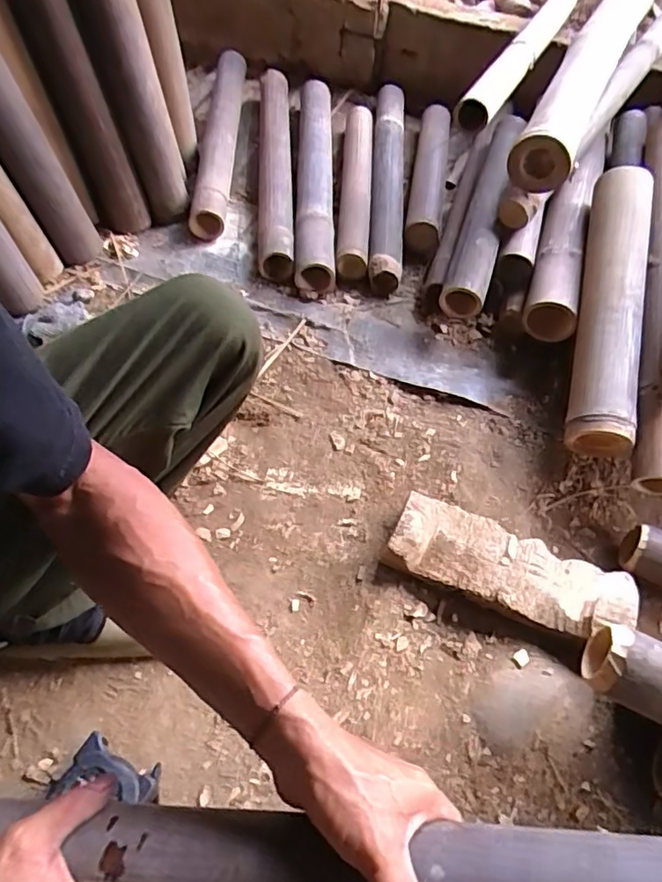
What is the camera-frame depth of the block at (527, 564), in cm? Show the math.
Edges: (394, 526), (636, 624)
True size across the view ≈ 31.9 cm
Size in pixels = √((636 − 394)² + (624 − 526)²) = 261 px
Focal length ≈ 580 px
Depth = focal length × true size / size in pixels = 580 × 31.9 / 261 = 70.9 cm
